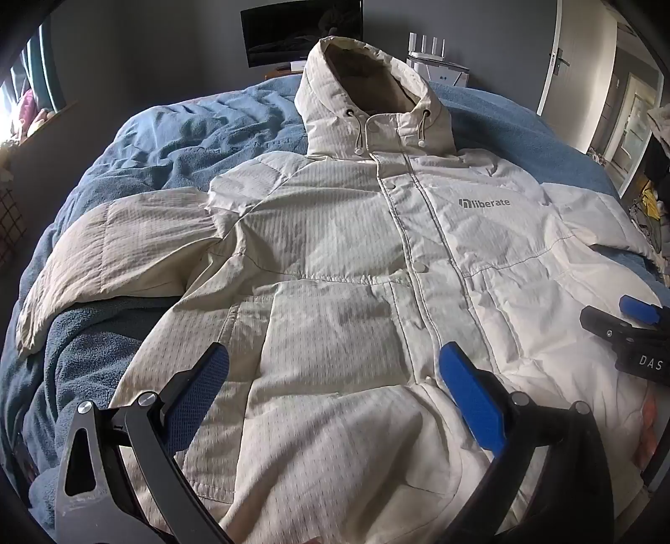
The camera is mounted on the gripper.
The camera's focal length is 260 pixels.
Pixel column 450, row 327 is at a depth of 20.7 cm.
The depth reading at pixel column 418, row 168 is 35.5 cm.
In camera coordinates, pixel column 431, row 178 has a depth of 34.4 cm.
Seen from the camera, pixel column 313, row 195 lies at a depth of 31.1 cm.
